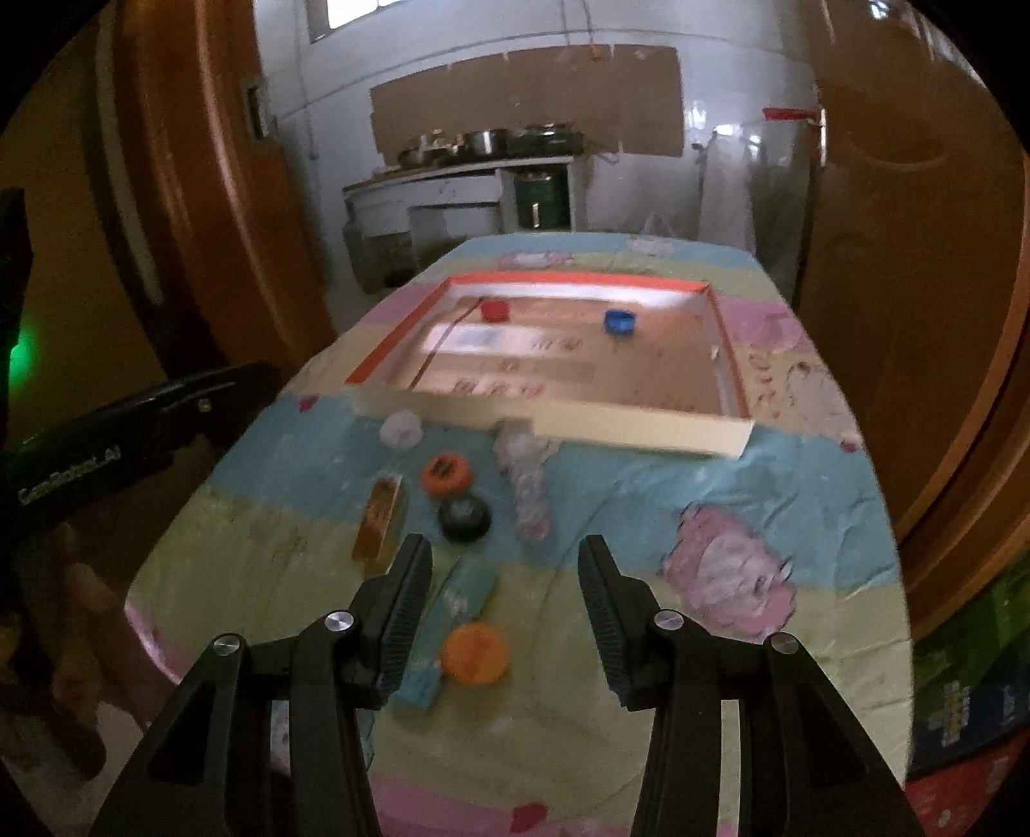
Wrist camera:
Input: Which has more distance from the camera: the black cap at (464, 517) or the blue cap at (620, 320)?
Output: blue cap
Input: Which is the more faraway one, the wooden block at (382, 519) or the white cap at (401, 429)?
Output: white cap
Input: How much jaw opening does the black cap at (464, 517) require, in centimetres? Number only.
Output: 3.1
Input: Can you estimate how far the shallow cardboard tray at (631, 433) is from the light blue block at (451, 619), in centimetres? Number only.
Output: 15.3
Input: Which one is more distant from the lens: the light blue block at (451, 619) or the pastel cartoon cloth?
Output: pastel cartoon cloth
